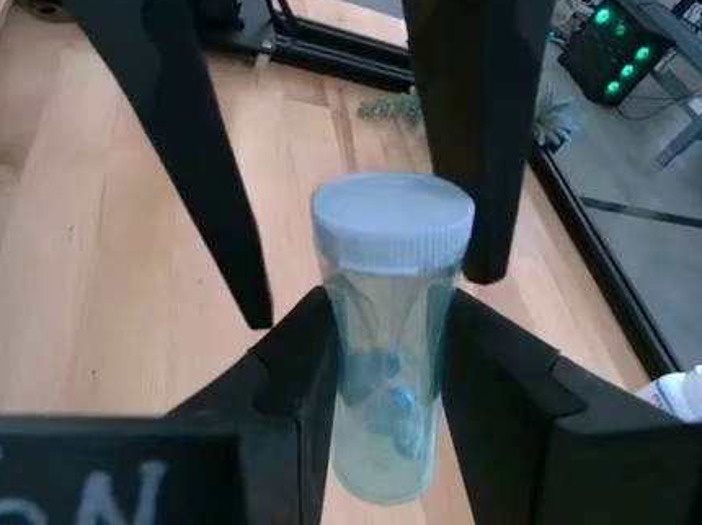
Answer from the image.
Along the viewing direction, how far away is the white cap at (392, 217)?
3 inches
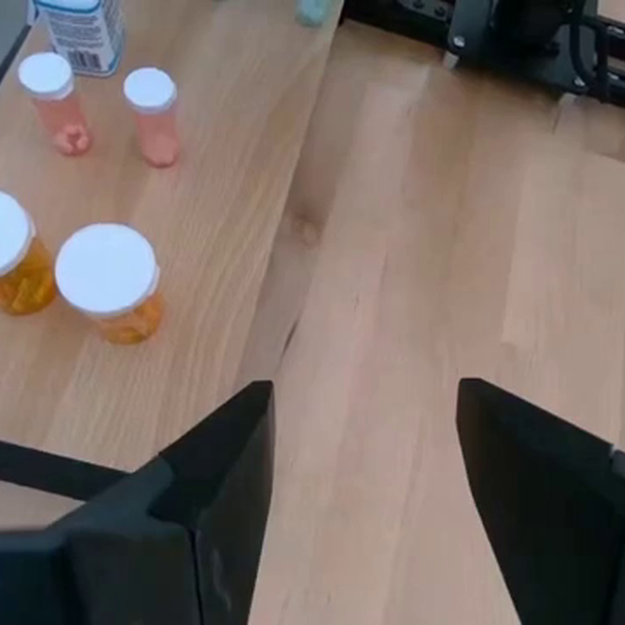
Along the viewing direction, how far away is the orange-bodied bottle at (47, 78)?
12 inches
